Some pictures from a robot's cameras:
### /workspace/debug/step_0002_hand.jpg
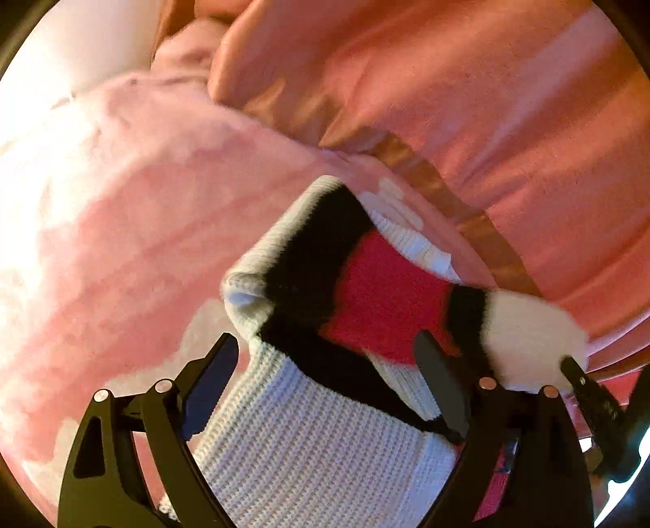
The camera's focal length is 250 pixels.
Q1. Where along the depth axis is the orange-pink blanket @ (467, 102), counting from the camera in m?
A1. 0.182 m

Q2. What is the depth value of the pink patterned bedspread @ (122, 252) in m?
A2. 0.152 m

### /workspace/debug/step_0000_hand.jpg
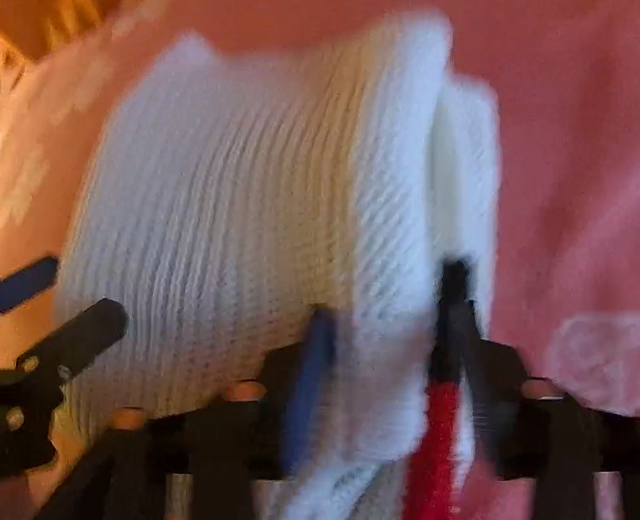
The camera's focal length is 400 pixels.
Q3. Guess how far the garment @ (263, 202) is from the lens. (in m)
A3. 0.148 m

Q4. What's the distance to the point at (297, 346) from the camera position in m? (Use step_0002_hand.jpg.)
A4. 0.170 m

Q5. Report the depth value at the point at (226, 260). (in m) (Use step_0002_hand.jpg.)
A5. 0.194 m

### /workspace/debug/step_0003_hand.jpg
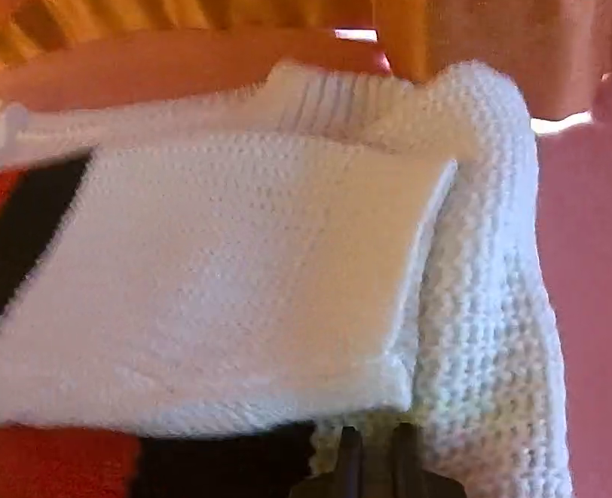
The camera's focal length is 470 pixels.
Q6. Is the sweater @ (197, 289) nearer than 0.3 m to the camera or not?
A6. yes

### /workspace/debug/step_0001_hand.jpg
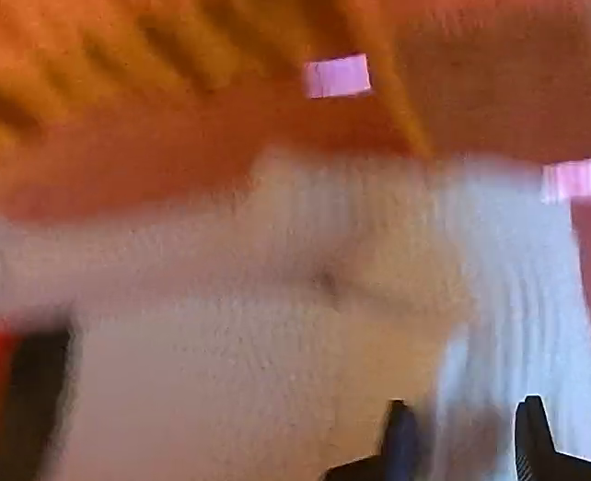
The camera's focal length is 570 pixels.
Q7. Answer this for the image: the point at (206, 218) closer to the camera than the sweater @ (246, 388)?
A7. no

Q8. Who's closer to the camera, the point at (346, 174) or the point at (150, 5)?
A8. the point at (346, 174)

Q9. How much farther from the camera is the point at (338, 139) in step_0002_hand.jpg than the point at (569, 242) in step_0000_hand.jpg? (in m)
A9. 0.131 m

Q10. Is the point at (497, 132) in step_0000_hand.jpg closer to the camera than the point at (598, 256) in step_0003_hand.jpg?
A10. no

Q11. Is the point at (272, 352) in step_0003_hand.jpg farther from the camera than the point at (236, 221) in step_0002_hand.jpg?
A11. no

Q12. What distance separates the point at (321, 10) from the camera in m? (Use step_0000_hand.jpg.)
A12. 0.299 m

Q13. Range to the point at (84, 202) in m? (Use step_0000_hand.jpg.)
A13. 0.180 m

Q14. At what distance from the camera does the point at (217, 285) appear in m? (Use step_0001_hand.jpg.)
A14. 0.200 m

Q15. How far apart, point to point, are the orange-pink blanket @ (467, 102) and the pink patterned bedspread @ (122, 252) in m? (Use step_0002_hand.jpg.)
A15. 0.341 m

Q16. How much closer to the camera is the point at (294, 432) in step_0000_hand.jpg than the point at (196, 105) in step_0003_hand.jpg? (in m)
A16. 0.161 m

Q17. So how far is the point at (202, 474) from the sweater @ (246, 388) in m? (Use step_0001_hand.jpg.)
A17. 0.029 m

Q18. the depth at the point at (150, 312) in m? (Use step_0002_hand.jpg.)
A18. 0.147 m

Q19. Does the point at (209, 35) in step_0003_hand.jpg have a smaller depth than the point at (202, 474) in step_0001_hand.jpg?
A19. no

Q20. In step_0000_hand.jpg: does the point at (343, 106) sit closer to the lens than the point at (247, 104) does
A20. yes

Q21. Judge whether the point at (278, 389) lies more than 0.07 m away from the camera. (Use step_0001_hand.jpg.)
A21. yes

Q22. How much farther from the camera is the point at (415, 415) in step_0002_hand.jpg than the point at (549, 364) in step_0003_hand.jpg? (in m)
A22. 0.082 m

